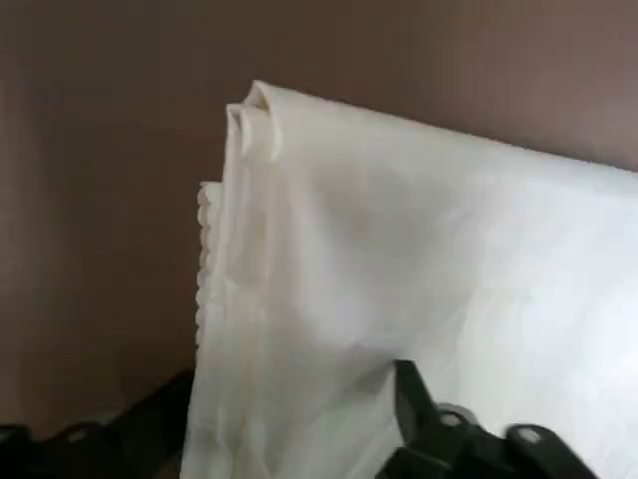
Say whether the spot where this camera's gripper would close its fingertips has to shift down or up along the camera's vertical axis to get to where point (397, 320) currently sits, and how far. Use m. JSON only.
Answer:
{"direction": "up", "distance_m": 0.023}

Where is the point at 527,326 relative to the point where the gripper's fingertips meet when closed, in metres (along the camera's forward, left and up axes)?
(0.015, -0.100, 0.014)

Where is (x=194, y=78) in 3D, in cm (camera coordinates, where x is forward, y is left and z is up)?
(11.6, 3.8, 5.0)

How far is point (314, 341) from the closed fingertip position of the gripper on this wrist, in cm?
3.4

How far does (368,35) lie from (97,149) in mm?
98

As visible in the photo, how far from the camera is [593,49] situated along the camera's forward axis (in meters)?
0.19

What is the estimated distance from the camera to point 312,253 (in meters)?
0.12

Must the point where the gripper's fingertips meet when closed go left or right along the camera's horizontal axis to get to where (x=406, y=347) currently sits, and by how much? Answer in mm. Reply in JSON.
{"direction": "right", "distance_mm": 40}

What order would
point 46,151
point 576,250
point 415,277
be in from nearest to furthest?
point 46,151, point 415,277, point 576,250

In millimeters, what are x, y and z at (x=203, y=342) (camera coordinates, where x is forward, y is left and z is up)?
(120, 36, -30)

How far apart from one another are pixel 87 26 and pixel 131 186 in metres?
0.04

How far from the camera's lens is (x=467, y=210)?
14.6cm

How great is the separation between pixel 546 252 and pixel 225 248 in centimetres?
13.5

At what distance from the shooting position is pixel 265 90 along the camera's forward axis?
12.1 centimetres

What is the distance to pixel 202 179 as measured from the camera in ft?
0.40

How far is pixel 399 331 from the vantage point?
0.14 meters

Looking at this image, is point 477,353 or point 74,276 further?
point 477,353

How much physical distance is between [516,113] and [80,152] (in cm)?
17.8

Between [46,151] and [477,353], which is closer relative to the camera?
[46,151]

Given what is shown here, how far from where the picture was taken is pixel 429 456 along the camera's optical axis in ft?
0.26

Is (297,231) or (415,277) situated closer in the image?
(297,231)

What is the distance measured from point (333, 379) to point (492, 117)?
0.436 feet

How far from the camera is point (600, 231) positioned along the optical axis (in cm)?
17.5

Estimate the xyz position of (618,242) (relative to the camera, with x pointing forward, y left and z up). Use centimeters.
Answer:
(18.1, -14.1, 0.1)

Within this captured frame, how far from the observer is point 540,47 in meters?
0.18

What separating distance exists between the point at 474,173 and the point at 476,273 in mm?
40

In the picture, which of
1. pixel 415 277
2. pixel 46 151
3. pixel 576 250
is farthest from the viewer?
pixel 576 250
